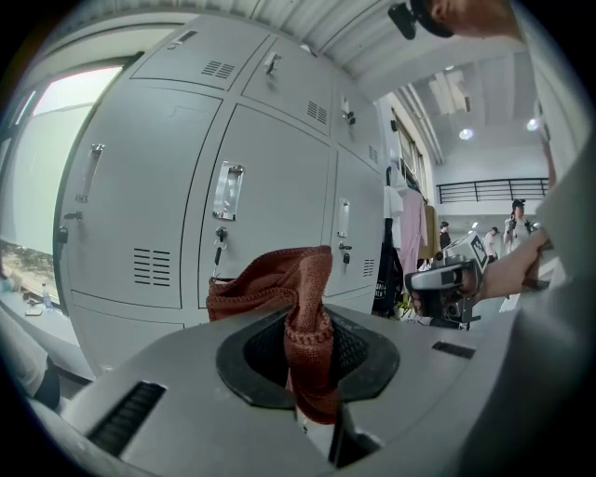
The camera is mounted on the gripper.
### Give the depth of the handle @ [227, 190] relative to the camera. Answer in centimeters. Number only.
23.3

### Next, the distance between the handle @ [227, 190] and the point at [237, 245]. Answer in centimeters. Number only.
10.3

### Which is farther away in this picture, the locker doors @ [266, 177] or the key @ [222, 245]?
locker doors

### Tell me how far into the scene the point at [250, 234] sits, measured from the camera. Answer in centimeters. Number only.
25.9

